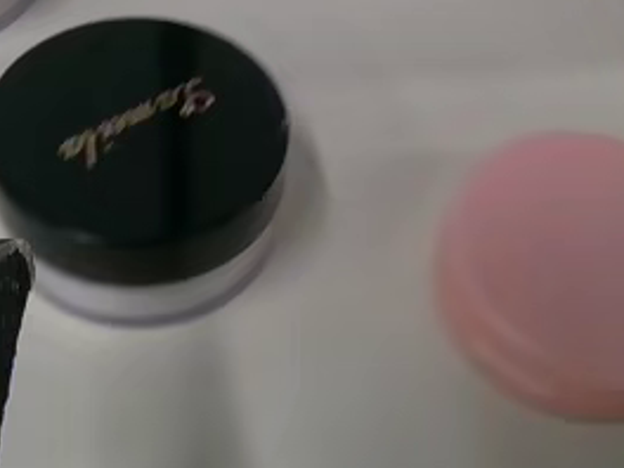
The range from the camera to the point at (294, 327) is 17.3 cm.
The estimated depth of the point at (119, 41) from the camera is 17.3 cm.
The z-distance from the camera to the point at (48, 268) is 16.1 cm.
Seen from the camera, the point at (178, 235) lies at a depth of 15.4 cm.
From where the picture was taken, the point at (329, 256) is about 18.3 cm away.
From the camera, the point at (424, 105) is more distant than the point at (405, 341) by 3.7 cm.
